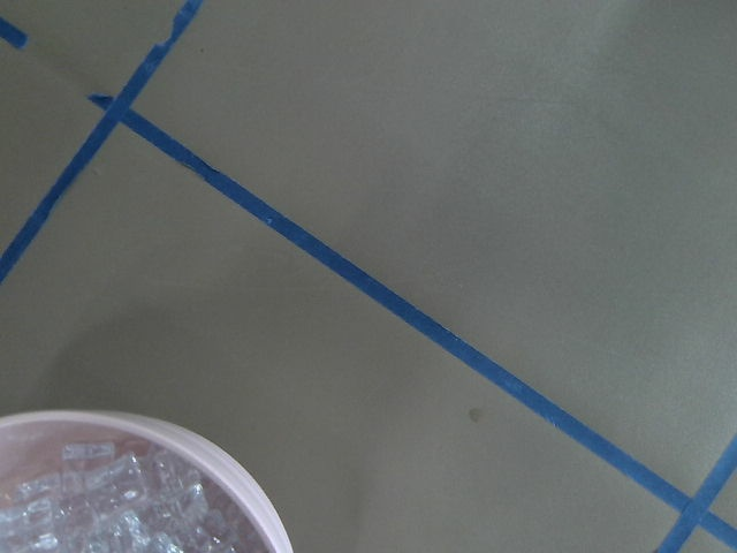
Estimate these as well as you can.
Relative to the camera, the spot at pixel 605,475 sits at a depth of 0.30 m.
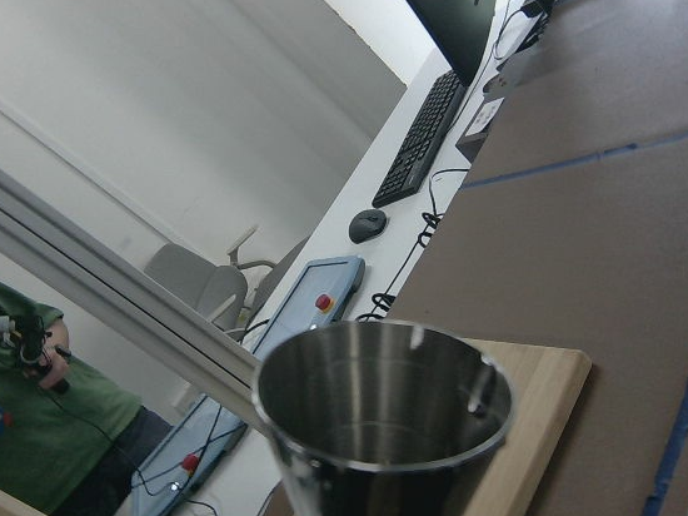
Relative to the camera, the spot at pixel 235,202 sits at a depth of 2.73 m.
